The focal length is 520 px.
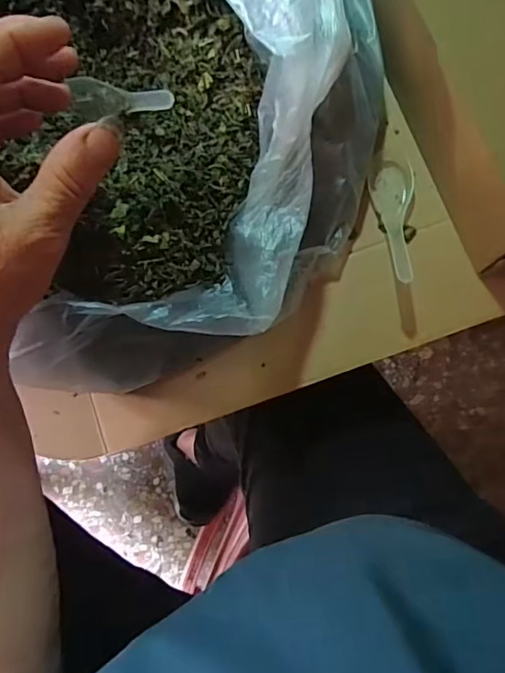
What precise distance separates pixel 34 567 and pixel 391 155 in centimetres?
35.5

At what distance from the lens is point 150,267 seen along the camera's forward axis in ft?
0.987

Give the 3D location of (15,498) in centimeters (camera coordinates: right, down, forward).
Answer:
(-11.8, 8.0, 25.7)

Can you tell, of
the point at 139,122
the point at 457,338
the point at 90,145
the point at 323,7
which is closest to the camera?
the point at 90,145

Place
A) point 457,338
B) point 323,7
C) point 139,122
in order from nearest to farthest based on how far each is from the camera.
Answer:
point 323,7 → point 139,122 → point 457,338

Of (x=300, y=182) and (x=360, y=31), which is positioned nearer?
(x=300, y=182)

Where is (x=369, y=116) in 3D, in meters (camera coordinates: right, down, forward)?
(0.082, -0.154, 0.361)

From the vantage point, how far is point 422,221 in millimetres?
384

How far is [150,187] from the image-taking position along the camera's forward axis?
30.0cm

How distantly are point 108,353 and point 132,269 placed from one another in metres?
0.065

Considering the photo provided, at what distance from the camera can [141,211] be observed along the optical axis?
29.5 cm

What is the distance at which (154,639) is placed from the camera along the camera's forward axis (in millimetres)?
244

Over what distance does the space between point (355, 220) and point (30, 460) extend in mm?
259

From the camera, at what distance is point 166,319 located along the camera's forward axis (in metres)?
0.285

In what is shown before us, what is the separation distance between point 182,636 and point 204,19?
34.2 centimetres

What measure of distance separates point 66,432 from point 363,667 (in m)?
0.244

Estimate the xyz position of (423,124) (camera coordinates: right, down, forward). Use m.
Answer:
(0.123, -0.152, 0.372)

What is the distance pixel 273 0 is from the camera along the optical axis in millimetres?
274

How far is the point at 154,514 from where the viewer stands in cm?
87.7

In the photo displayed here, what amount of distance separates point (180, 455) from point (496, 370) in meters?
0.576

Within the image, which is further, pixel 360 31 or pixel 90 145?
pixel 360 31

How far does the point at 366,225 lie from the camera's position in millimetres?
382

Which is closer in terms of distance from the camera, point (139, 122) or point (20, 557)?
point (20, 557)
